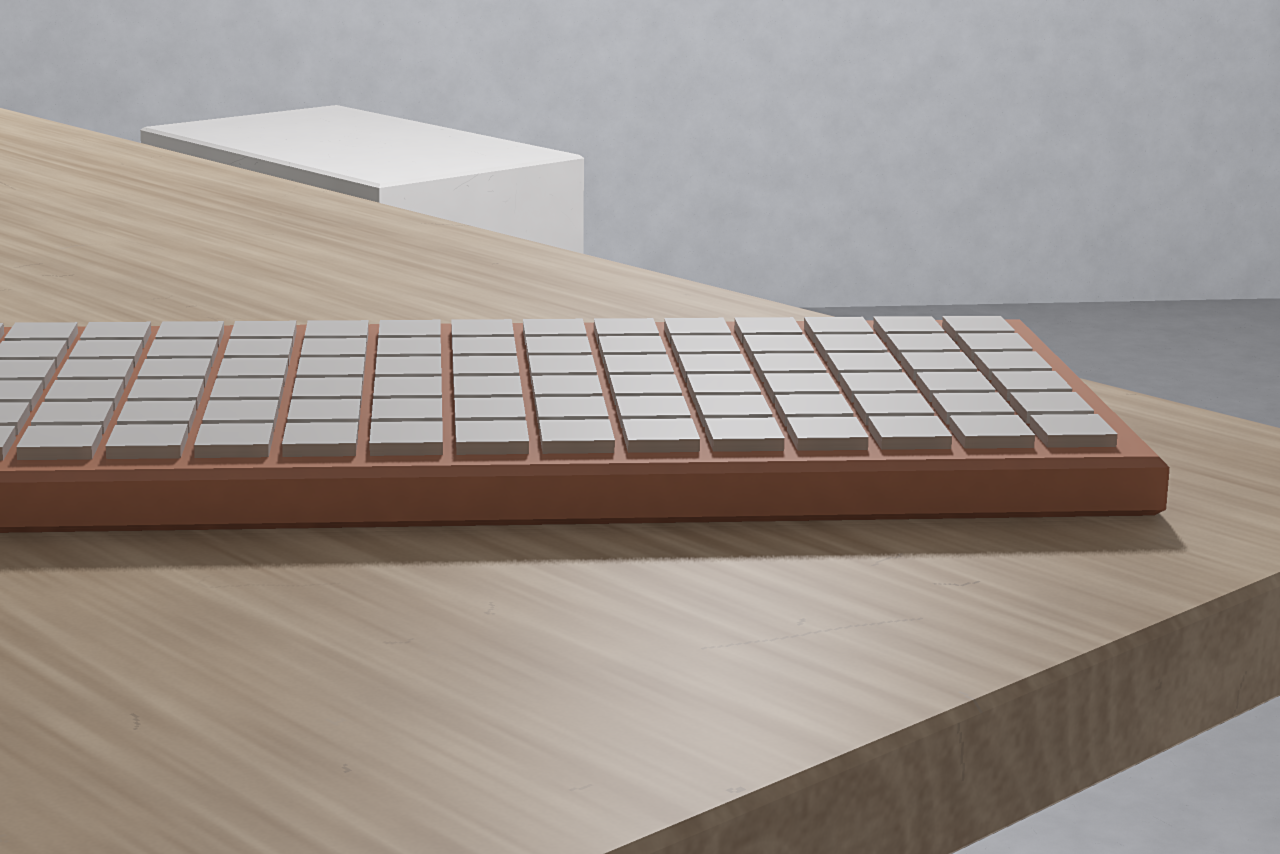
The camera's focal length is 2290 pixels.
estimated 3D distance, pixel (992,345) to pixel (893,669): 18 cm
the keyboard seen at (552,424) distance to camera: 52 cm
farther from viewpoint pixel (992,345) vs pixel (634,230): Pixel (634,230)
